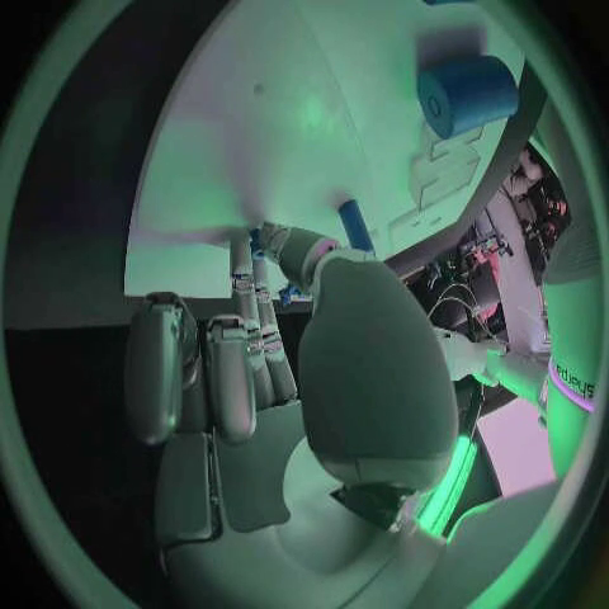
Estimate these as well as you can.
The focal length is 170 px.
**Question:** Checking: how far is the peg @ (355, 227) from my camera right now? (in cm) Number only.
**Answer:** 11.7

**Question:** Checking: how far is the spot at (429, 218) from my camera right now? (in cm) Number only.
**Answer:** 19.8

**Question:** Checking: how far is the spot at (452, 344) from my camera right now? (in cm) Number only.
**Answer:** 32.4

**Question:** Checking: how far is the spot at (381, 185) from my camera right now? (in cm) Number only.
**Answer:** 12.5

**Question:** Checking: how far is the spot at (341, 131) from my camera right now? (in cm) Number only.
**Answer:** 7.5

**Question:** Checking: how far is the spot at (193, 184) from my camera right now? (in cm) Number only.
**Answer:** 7.0

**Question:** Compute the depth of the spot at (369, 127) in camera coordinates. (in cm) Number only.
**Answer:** 7.5

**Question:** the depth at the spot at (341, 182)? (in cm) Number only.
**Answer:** 11.1

